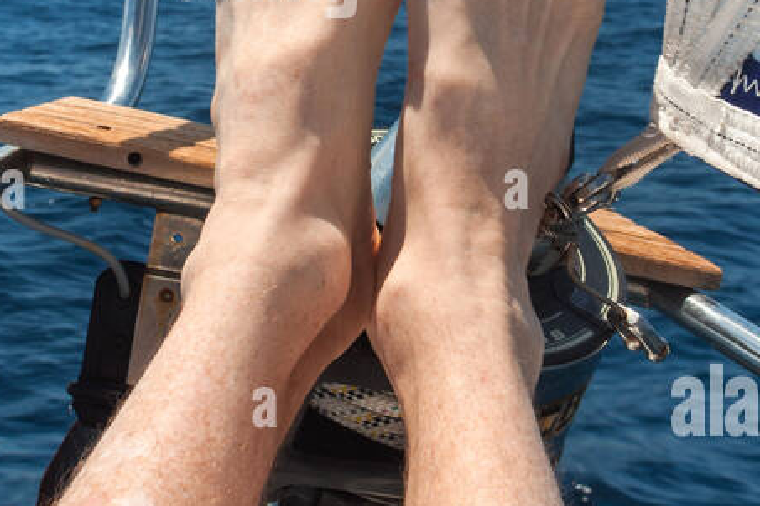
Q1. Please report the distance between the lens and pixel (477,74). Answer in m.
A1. 0.75 m

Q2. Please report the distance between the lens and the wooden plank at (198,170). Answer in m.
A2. 0.74 m

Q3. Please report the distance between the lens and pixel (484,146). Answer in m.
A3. 0.71 m

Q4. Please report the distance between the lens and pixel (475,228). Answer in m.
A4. 0.67 m

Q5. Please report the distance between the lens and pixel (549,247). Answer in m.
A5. 0.68 m

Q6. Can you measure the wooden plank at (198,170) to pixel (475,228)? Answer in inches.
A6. 6 in

